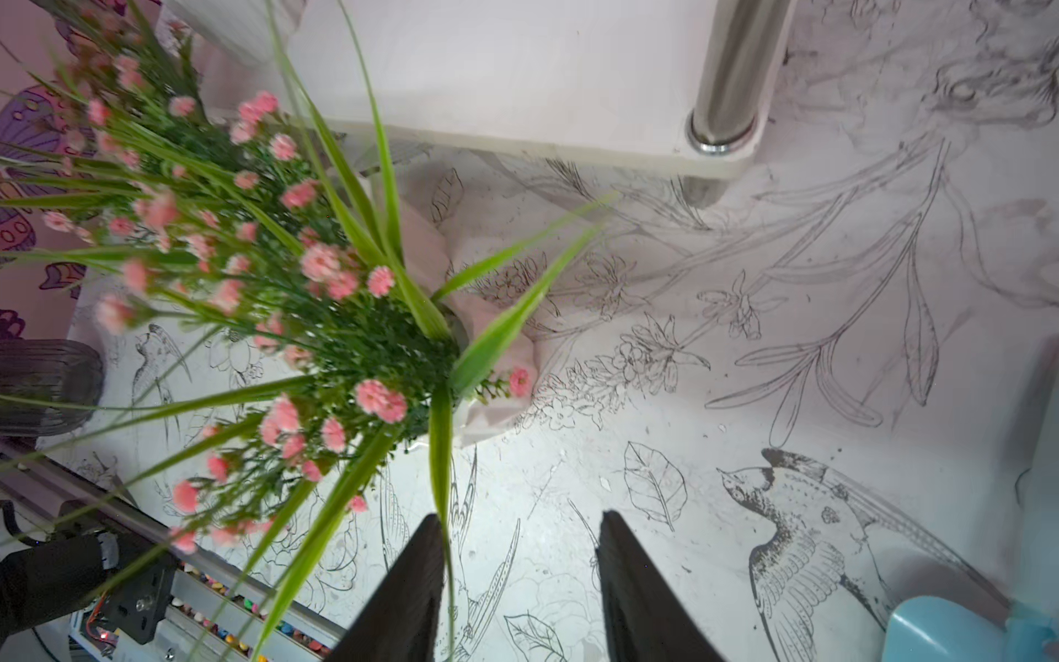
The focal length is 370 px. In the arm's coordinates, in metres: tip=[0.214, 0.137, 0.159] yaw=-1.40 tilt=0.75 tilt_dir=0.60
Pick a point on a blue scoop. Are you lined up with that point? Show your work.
Blue scoop: pixel (935, 630)
Going straight down, the gripper lands at: (609, 461)
Offset right in the picture ≈ 0.137 m
Offset up in the picture ≈ -0.054 m
Picture right, in the arm's axes = (cos(yaw), sin(yaw)) = (cos(-1.40), sin(-1.40)) = (0.170, -0.985)
Picture up, in the arm's axes = (-sin(yaw), cos(yaw)) = (0.985, 0.170)
Move = offset right * picture right + offset up * picture up = 0.137 * (0.170, -0.985) + (-0.054) * (0.985, 0.170) = (-0.030, -0.144) m
New position = tip + move = (0.214, 0.137) + (-0.030, -0.144) = (0.184, -0.007) m
Distance to move = sqrt((-0.030)^2 + (-0.144)^2) = 0.147 m
Lined up (within 0.02 m)? 0.147 >= 0.02, so no
